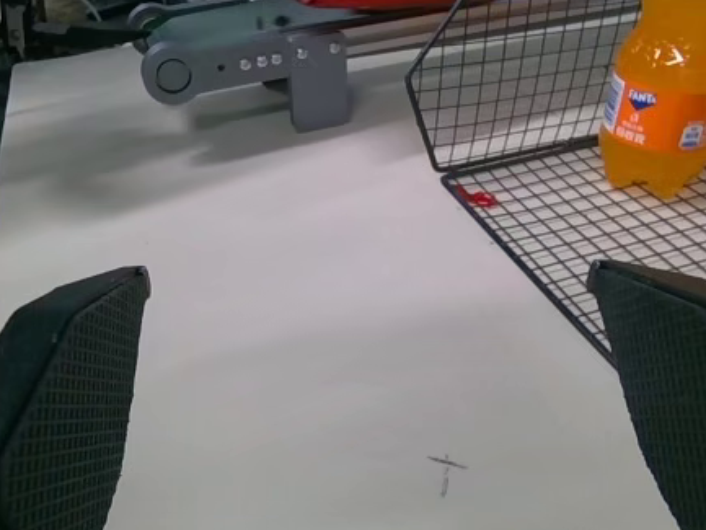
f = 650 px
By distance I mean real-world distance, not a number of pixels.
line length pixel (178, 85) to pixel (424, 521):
31.0 cm
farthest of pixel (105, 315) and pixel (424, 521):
pixel (424, 521)
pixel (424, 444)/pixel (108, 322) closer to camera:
pixel (108, 322)
